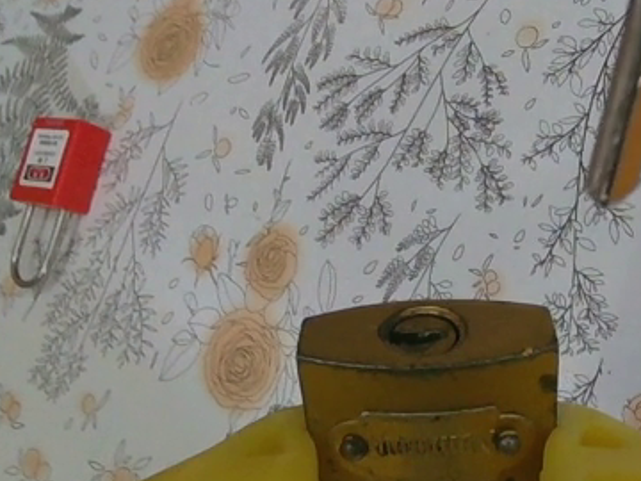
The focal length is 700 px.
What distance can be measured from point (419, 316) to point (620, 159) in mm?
171

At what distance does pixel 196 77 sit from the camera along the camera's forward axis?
351 mm

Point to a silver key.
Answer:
[634,70]

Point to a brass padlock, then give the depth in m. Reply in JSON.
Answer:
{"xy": [428, 417], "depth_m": 0.078}

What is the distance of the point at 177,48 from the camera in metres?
0.363

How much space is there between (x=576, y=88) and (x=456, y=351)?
19.1cm

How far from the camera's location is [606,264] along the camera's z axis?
221mm

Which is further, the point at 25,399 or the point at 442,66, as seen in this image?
the point at 25,399

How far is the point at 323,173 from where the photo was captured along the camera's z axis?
29.4 centimetres

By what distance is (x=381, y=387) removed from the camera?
77 mm

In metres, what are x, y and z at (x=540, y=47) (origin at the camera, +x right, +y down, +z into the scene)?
(0.083, -0.073, 0.250)

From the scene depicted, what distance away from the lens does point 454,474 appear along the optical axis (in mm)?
82

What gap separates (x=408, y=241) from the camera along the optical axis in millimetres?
264

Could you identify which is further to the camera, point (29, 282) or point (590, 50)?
point (29, 282)

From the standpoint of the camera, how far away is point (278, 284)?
294 mm

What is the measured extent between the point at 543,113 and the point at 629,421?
0.361 ft

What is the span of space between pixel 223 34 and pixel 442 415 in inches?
11.88

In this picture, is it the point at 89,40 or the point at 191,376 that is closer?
the point at 191,376

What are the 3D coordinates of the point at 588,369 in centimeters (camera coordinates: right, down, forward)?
(8.6, 4.2, 21.7)
